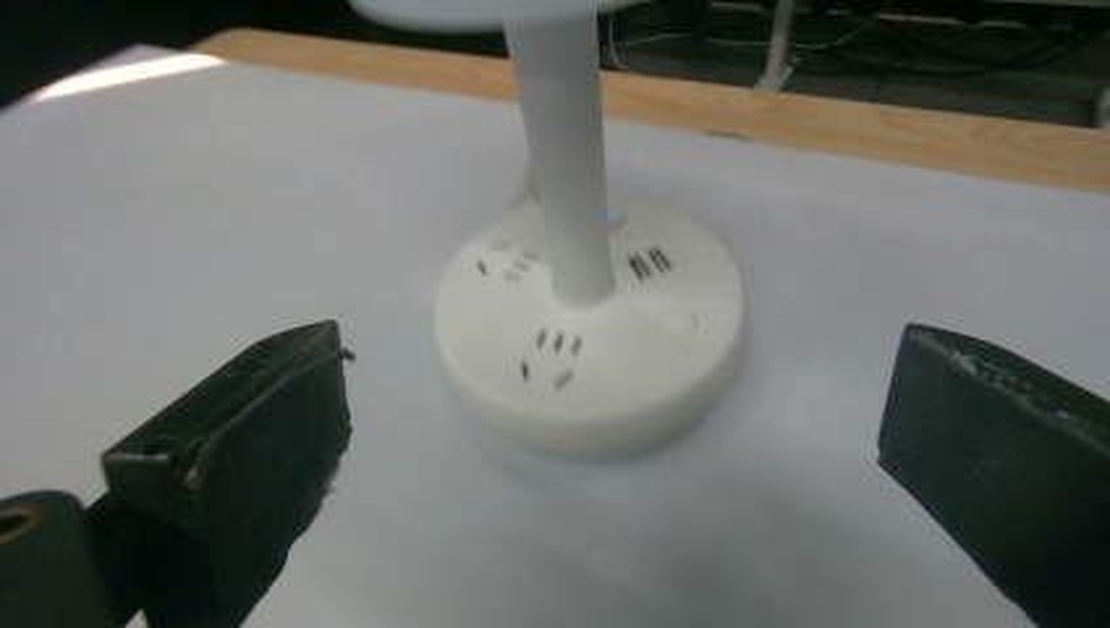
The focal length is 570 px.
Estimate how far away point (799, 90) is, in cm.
150.4
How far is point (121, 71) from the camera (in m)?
0.495
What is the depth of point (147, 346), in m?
0.259
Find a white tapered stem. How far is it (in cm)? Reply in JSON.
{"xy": [553, 45], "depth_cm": 13.7}
